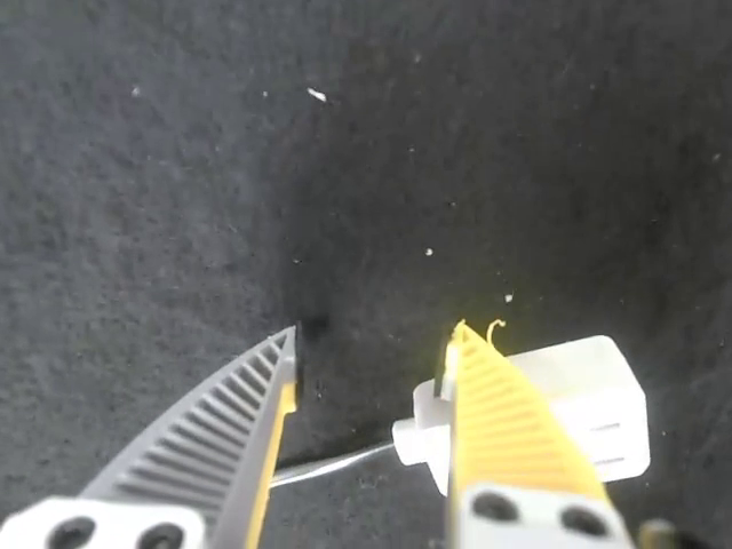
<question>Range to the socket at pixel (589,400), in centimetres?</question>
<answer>~10.2 cm</answer>
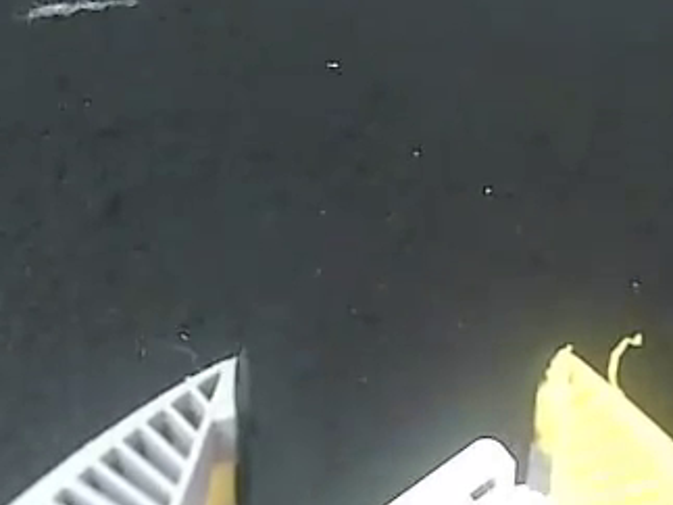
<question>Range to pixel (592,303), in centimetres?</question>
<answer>~24.2 cm</answer>
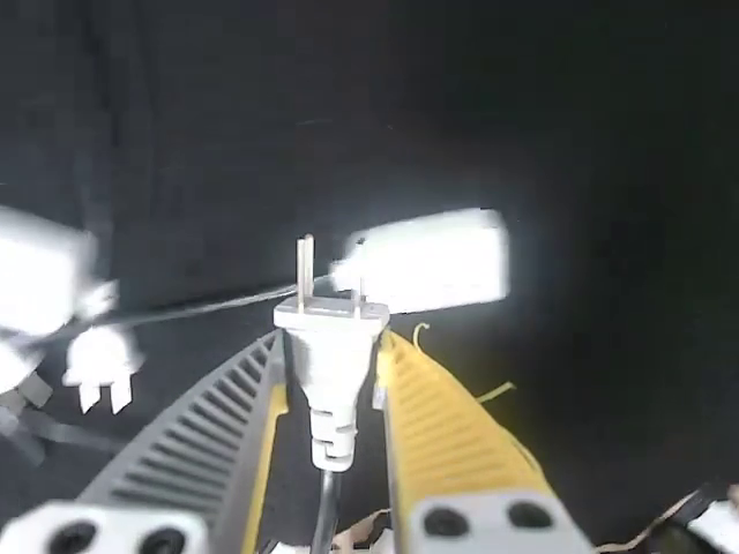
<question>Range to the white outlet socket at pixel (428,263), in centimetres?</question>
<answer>~18.0 cm</answer>
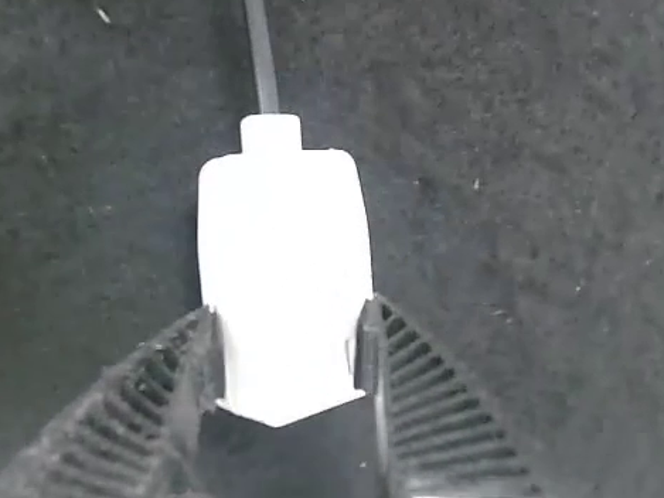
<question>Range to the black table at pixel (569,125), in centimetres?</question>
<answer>~15.4 cm</answer>
